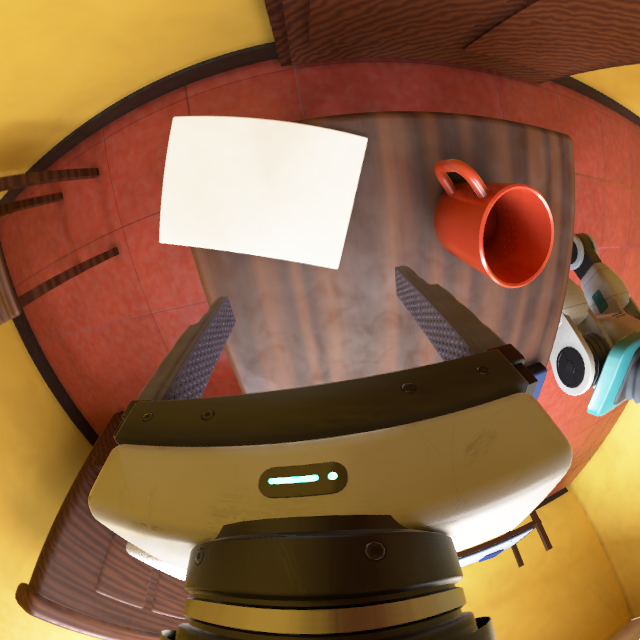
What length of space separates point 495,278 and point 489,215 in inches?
4.45

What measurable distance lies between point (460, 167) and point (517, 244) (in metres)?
0.115

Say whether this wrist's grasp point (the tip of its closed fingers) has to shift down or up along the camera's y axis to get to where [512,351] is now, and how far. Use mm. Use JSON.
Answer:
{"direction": "down", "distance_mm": 31}

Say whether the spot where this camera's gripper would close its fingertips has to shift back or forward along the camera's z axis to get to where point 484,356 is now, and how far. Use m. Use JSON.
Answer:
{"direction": "back", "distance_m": 0.132}

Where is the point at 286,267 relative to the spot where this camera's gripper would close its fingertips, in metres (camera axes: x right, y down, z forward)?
(-0.029, -0.036, 0.076)

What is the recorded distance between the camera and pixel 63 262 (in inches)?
37.57

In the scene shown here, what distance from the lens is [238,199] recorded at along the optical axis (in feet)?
0.800

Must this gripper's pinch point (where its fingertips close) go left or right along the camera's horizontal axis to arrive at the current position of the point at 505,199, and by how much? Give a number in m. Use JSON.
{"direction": "right", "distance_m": 0.194}

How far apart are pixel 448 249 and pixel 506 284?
0.262ft

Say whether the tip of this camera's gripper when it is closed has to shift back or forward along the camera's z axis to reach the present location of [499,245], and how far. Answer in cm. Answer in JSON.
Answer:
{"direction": "forward", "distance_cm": 4.2}

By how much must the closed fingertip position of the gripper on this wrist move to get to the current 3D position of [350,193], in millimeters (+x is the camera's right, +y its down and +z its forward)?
(35, -103, 38)

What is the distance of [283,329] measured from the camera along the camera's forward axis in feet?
1.038

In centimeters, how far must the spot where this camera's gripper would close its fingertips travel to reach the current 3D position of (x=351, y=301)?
10.4

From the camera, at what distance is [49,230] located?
0.868 metres

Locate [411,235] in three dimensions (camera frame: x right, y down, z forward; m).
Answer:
(0.097, -0.089, 0.271)

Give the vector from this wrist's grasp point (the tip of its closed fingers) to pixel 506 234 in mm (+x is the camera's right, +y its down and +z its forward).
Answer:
(208, -74, 33)

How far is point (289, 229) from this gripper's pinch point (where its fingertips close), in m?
0.091

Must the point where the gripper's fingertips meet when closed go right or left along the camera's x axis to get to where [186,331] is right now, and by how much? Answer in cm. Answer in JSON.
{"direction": "left", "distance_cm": 7.7}

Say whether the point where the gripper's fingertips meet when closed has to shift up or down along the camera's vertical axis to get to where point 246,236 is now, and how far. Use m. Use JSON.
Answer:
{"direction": "up", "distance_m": 0.065}

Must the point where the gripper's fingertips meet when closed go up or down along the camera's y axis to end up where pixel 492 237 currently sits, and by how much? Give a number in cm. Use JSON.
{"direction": "up", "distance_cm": 7.6}
